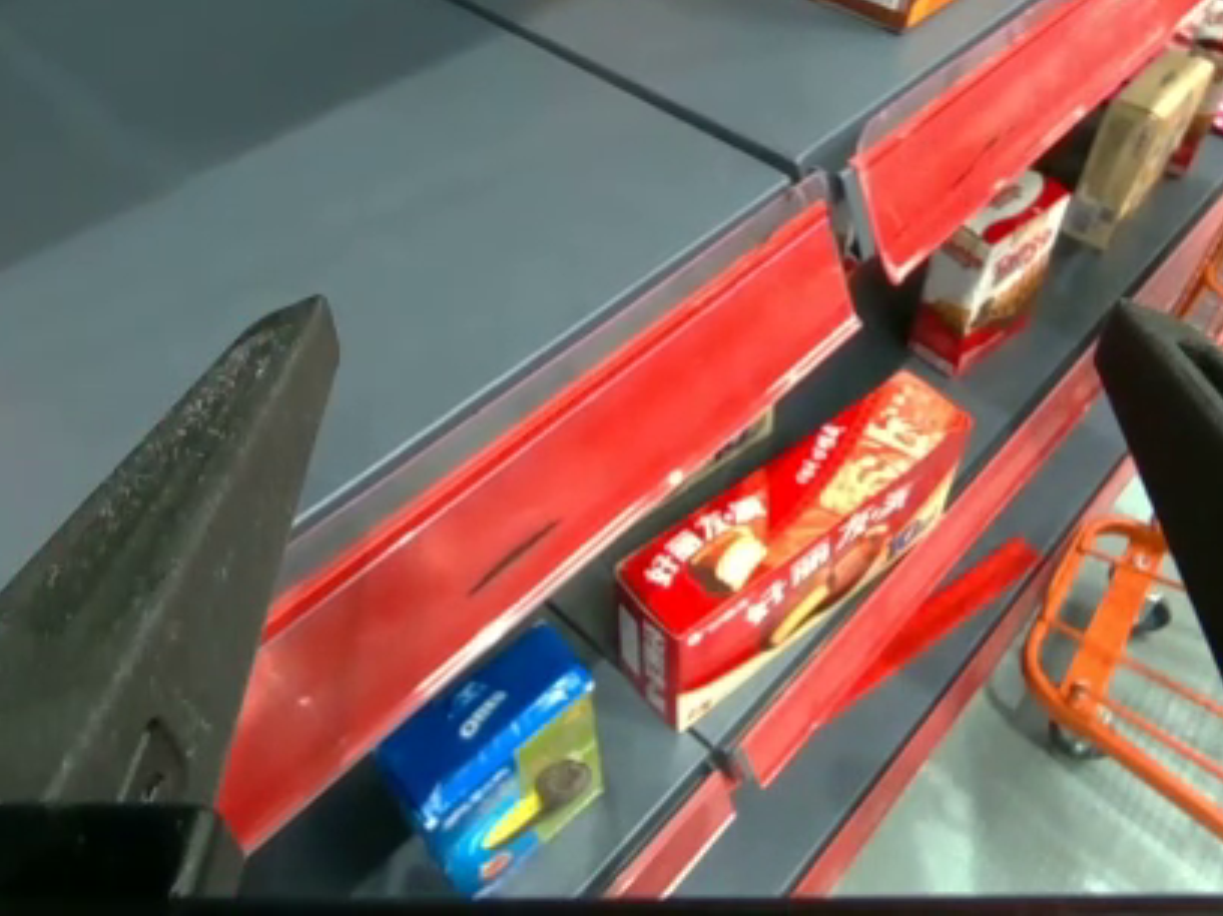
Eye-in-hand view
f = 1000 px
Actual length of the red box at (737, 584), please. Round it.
0.26 m
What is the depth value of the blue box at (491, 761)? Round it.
0.46 m
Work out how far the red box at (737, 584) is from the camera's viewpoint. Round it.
0.55 m
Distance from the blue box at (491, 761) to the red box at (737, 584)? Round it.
0.16 m
